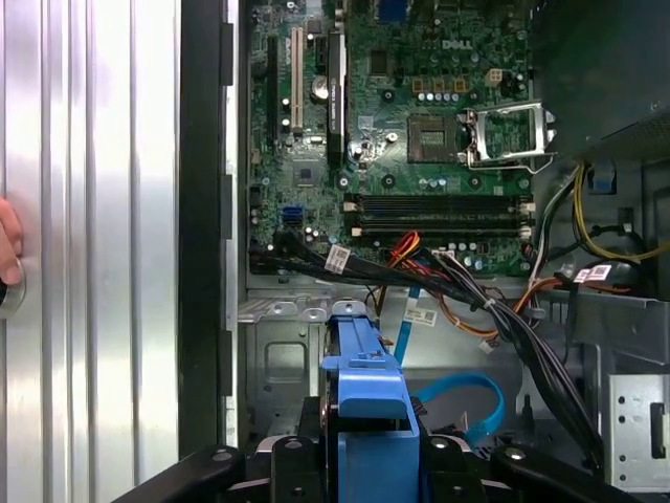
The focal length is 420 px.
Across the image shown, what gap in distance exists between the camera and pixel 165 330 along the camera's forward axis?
1.224 feet

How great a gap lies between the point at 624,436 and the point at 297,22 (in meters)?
0.379

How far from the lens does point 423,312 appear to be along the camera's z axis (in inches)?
12.41

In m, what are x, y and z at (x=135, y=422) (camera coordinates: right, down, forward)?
(-0.177, 0.150, 0.371)

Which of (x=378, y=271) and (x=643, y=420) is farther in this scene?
(x=378, y=271)

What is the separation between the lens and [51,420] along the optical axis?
36.8 cm

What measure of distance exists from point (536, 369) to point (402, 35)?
293 millimetres

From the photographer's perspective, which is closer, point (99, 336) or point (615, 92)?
point (615, 92)

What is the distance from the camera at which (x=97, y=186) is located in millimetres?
373

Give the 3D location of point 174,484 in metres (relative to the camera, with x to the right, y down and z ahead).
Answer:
(-0.036, 0.052, 0.093)

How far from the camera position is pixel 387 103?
362mm

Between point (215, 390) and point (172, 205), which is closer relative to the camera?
point (215, 390)

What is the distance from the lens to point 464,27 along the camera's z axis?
364 mm

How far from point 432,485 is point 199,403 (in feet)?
0.450

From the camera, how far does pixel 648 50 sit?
0.241 meters

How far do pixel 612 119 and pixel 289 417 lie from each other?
0.335 meters

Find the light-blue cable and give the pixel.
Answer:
(497, 403)

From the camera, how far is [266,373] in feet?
1.204
